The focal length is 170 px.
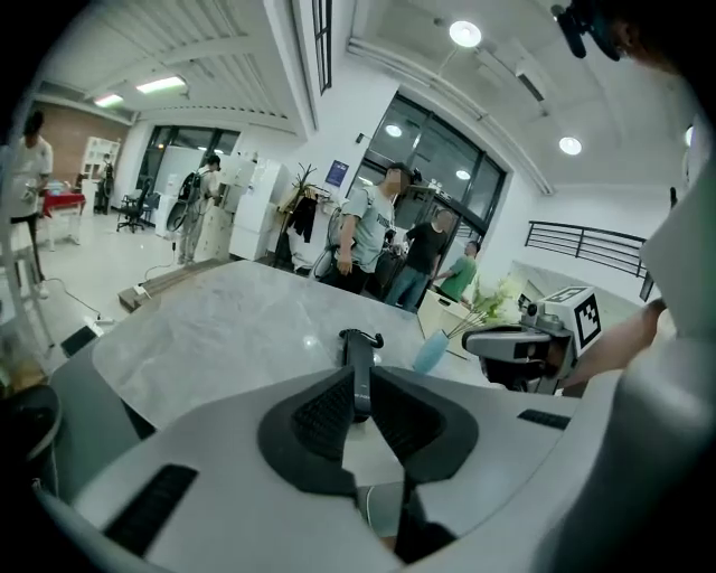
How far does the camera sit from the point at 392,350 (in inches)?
17.41

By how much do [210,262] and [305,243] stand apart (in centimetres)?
166.4

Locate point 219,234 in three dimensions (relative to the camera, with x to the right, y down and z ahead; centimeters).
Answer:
(-231.3, -85.6, 226.0)

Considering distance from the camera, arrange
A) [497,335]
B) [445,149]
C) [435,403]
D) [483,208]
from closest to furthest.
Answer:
[435,403] < [497,335] < [445,149] < [483,208]

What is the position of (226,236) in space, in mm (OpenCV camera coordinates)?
(-2195, -816, 2303)

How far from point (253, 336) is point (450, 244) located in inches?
171.60

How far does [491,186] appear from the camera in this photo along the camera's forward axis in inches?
133.11

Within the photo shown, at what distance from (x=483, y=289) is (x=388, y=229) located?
100.1cm

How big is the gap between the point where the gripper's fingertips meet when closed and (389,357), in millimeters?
333

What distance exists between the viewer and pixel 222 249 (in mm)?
2353

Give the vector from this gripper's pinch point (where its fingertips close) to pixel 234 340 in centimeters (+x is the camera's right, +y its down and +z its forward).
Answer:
(-23.4, 4.5, 14.6)

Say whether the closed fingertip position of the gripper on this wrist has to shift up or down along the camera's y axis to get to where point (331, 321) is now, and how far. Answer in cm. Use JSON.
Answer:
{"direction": "down", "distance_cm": 4.6}

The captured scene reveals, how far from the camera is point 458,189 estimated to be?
3398 millimetres

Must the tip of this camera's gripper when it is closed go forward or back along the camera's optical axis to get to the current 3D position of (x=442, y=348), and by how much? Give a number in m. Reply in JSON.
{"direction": "forward", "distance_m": 0.250}

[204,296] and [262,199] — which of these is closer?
[204,296]

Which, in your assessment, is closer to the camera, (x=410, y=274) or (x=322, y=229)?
(x=410, y=274)

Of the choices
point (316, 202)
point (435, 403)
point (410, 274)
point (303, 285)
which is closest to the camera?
point (435, 403)

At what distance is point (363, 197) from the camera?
1.009 meters

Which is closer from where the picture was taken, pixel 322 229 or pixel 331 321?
pixel 331 321

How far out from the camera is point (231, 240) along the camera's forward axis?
7.485 feet

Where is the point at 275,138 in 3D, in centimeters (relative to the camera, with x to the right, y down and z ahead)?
(-146.9, -258.7, 220.6)

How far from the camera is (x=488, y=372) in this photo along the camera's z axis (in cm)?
18.1

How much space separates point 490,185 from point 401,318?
503.1 centimetres

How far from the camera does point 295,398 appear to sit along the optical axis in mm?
63

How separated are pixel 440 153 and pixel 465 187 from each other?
103.2 centimetres

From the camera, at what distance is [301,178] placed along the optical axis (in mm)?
2409

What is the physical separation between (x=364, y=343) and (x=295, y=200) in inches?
102.37
